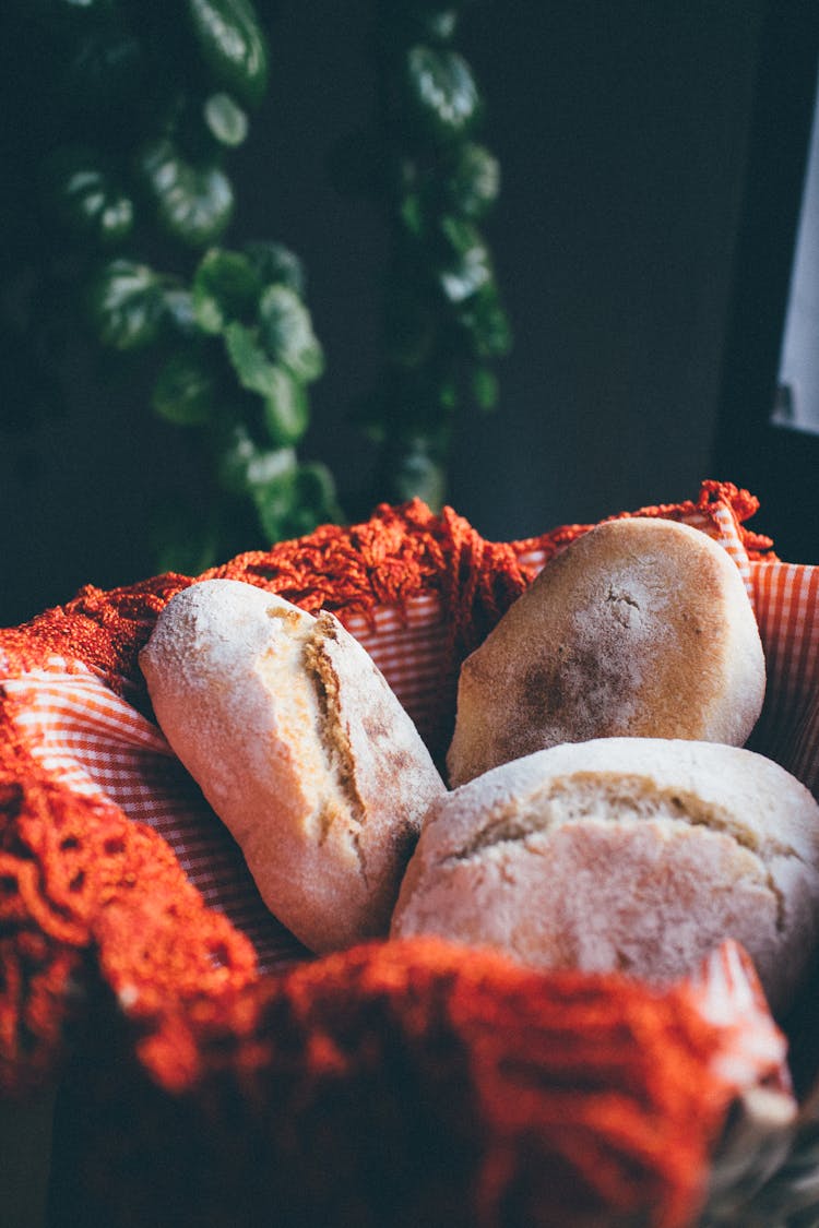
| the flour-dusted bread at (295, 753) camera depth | 372 millimeters. |
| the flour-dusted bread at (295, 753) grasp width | 68 millimeters. |
